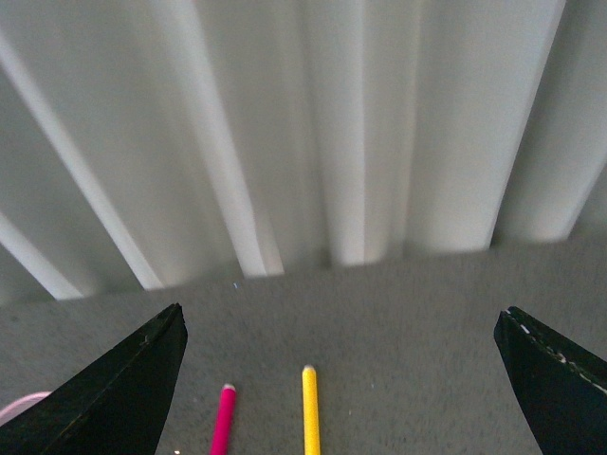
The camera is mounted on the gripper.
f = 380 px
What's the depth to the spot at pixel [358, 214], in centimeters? 50.0 centimeters
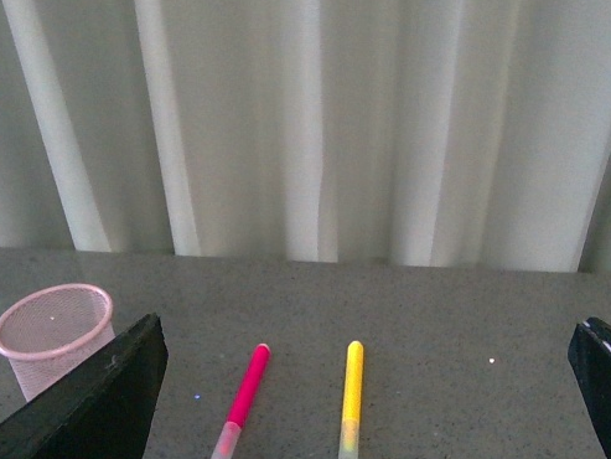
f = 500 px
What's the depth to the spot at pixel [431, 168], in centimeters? 58.1 centimeters
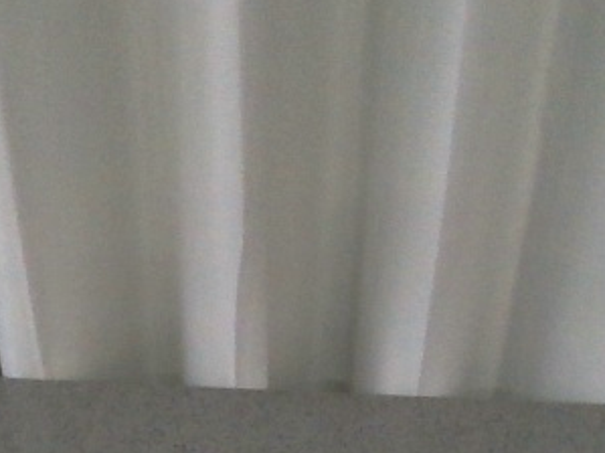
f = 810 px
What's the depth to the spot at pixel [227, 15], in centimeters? 52.9 centimeters
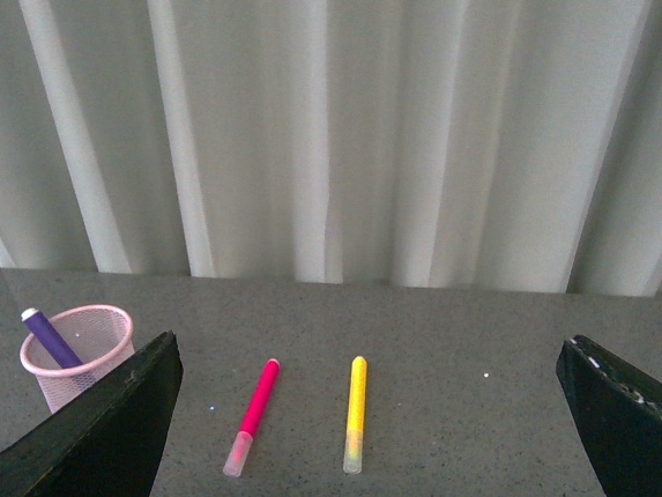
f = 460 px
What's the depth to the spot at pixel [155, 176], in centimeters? 64.9 centimeters
